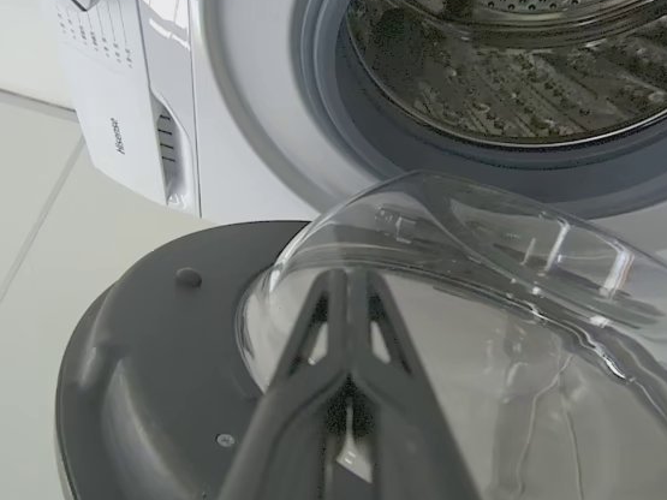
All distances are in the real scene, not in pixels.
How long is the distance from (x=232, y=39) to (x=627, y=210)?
37.1 cm

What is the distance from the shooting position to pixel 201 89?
49.2cm

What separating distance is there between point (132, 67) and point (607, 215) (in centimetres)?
43.3

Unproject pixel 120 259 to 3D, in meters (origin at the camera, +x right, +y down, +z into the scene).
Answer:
(-0.379, 0.016, 1.055)

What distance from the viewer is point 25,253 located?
1043mm

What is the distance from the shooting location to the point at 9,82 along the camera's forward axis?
4.148ft

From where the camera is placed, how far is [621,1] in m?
0.74

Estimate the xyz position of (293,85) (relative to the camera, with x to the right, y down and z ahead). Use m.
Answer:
(-0.033, -0.134, 0.486)

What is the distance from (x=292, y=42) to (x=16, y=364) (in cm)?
77.3

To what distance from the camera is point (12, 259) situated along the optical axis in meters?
1.03

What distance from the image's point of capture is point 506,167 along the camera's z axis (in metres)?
0.60

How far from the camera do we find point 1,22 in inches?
43.89

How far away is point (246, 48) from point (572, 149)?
34.1 cm

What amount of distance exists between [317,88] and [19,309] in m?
0.76

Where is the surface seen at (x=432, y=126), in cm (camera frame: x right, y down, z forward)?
(10.0, -12.6, 60.9)

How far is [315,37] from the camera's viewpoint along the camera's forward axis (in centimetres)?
43.6

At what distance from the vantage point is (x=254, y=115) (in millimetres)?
530
